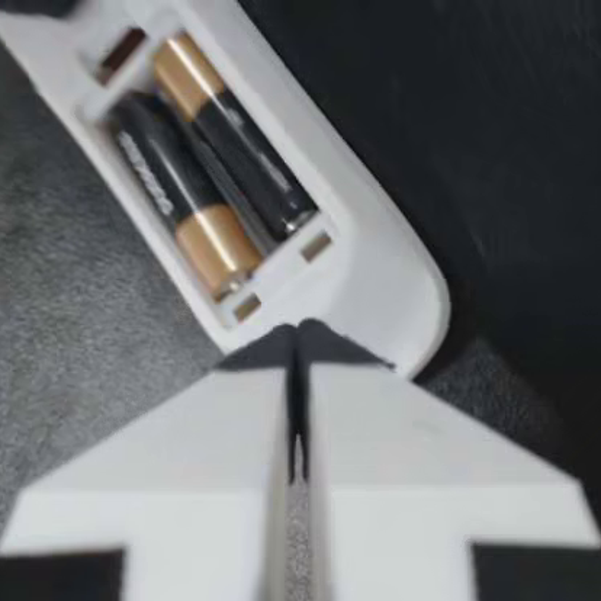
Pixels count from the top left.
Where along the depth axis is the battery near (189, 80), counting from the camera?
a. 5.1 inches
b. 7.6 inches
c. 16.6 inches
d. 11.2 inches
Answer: b
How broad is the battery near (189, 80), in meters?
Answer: 0.010 meters
